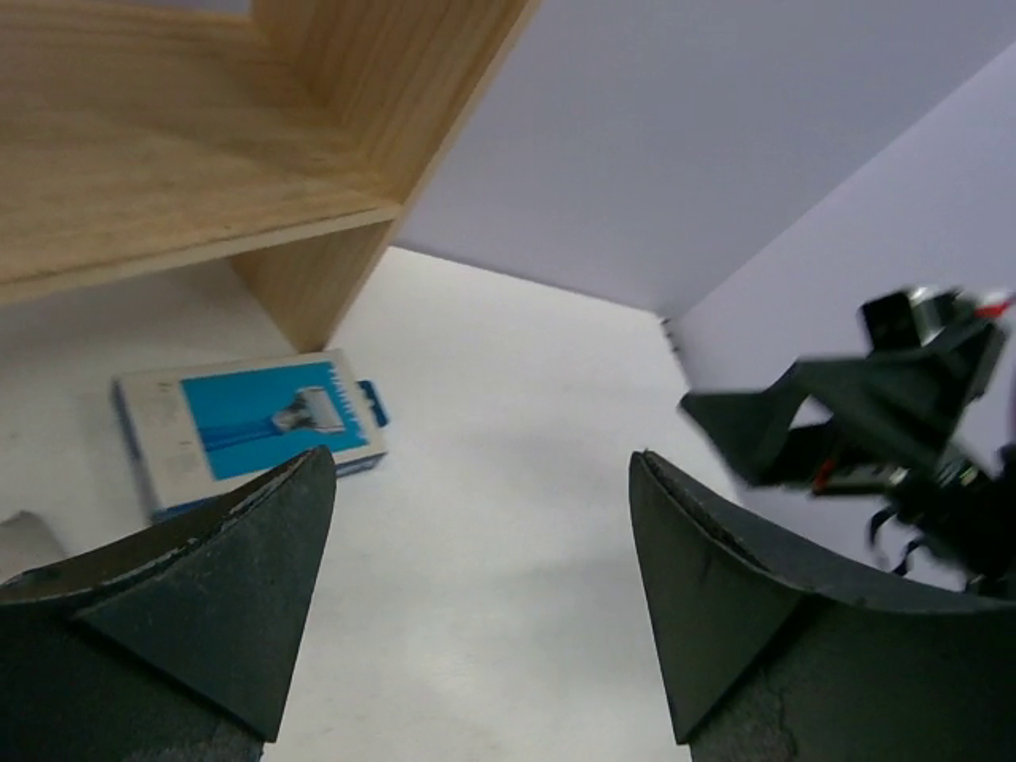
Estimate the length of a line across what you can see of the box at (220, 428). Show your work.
Physical size ≈ 20.9 cm
Edges: (131, 450), (373, 391)
Size in pixels = √((373 - 131)² + (450 - 391)²) = 249 px
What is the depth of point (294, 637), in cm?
12.2
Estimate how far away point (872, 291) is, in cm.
81.1
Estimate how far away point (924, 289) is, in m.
0.394
